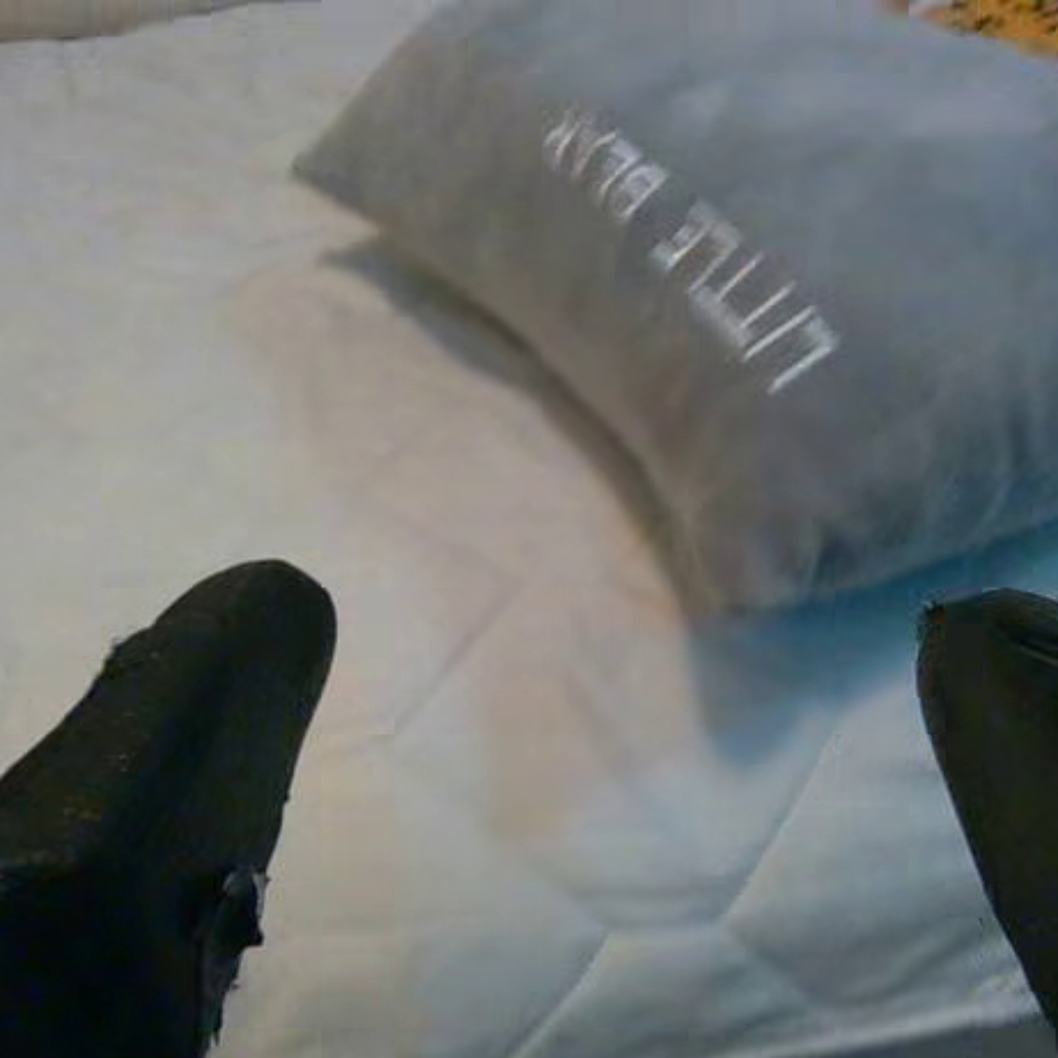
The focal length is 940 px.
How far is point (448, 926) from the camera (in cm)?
28.0
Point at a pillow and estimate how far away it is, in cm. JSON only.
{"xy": [818, 251], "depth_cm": 27.0}
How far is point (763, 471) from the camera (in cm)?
25.3
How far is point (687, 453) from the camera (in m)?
0.277
